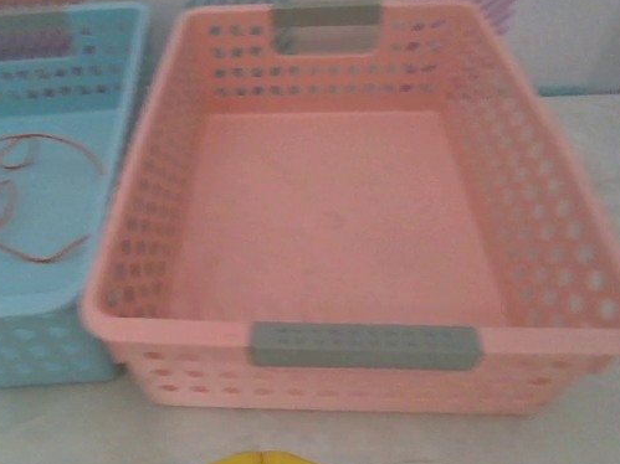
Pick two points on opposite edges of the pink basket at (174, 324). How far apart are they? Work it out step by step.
True size: about 21.1 cm
Edges: (115, 200), (602, 210)
Size in the image = sqrt((602 - 115)^2 + (210 - 200)^2) = 487 px
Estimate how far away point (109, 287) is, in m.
0.201
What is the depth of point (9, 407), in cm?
25.1
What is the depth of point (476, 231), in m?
0.307
